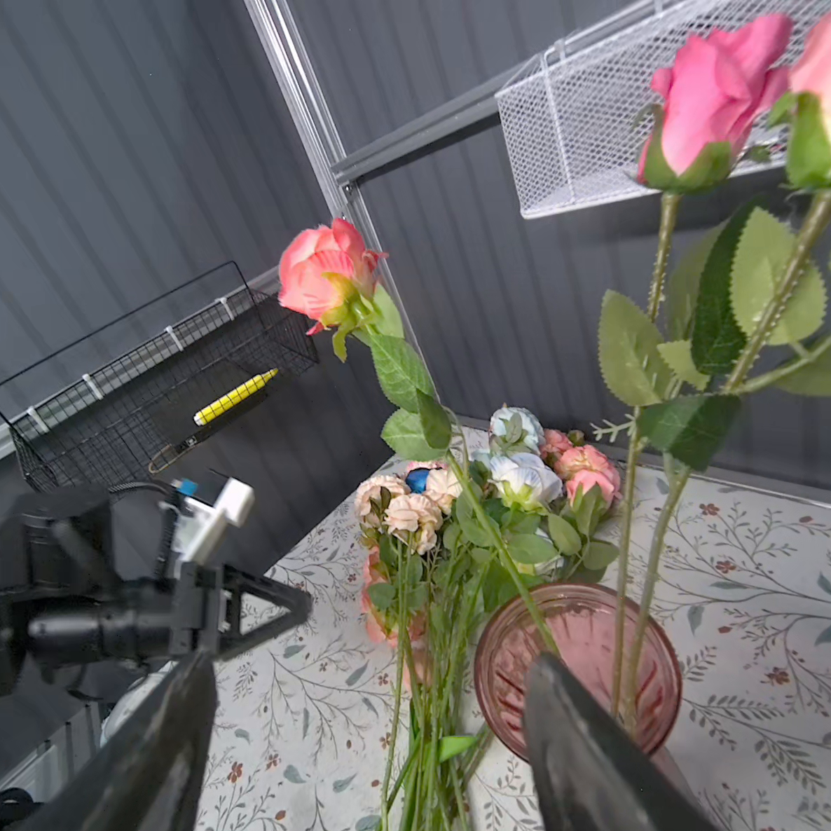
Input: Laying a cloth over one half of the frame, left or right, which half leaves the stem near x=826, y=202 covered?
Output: Right.
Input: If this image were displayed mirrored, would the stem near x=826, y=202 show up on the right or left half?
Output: Left.
